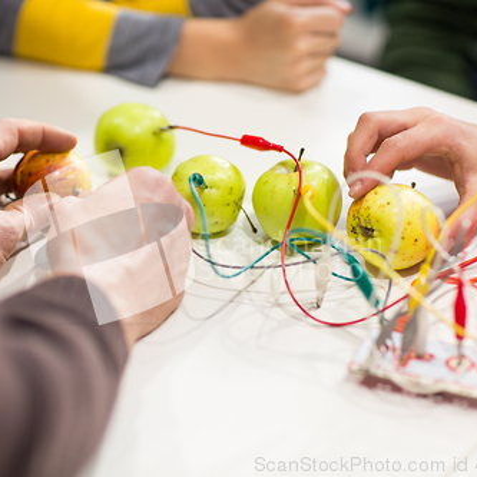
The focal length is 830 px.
How wide does the green apple at pixel x=384, y=225 measure? (in centimetres) Roughly is fine. Answer: around 7 centimeters
